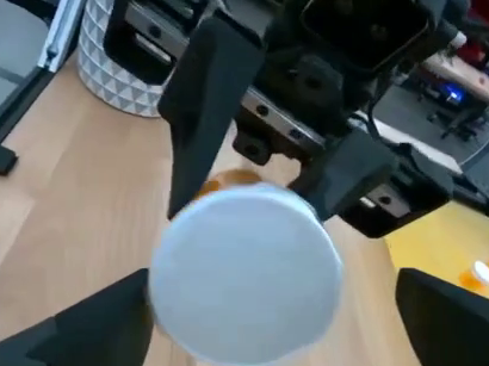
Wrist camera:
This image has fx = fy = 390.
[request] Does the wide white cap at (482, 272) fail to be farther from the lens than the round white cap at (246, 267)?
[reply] no
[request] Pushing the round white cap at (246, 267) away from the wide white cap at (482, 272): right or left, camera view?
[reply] left
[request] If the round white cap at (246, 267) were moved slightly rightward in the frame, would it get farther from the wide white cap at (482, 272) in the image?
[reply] no
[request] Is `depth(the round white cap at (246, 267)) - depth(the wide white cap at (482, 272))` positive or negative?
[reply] negative
